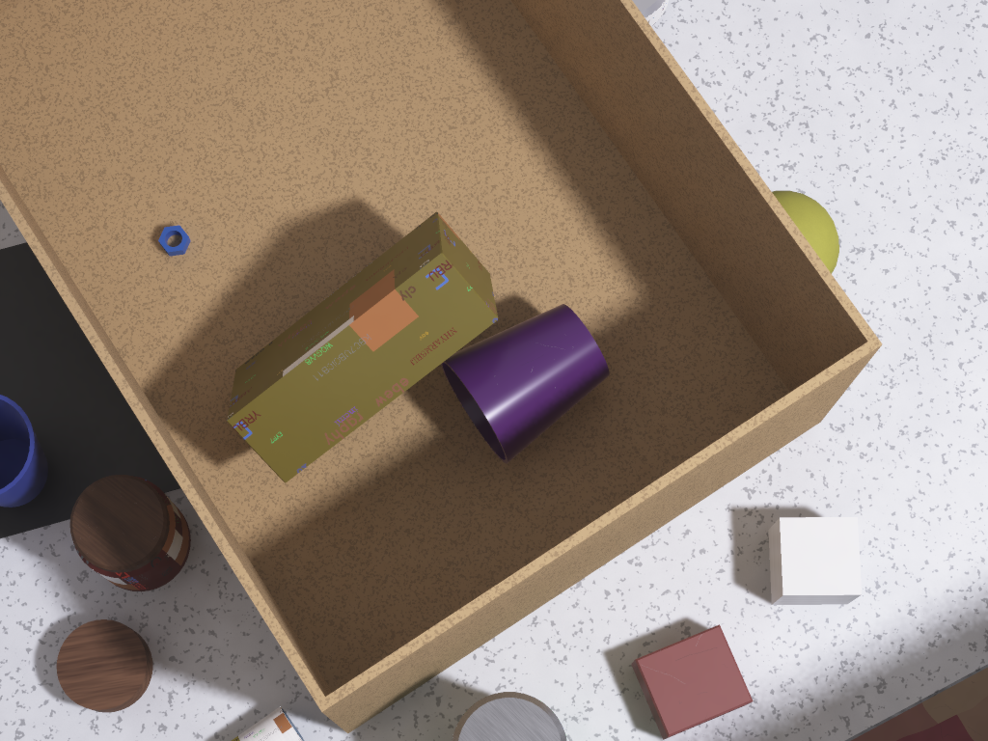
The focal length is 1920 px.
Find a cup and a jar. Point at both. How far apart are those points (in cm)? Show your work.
Cup: at (526, 378), depth ≈ 129.8 cm
Jar: at (130, 533), depth ≈ 125.7 cm
Difference across the image ≈ 27.8 cm
Depth difference = 129.8 - 125.7 = 4.1 cm
Straight-line distance = sqrt(difference across the image^2 + depth difference^2) = sqrt(27.8^2 + 4.1^2) = 28.1 cm
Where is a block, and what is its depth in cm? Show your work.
Position in the image: (691, 681)
Edges: (646, 700), (735, 663)
Apparent span = sqrt((735 - 646)^2 + (700 - 663)^2) = 96 px
True span ≈ 6.5 cm
Distance from the camera = focal length * true span / apparent span = 1920 * 6.5 / 96 = 130.0 cm
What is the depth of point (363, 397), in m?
1.265
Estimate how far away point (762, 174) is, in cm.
142.1
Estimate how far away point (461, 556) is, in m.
1.349
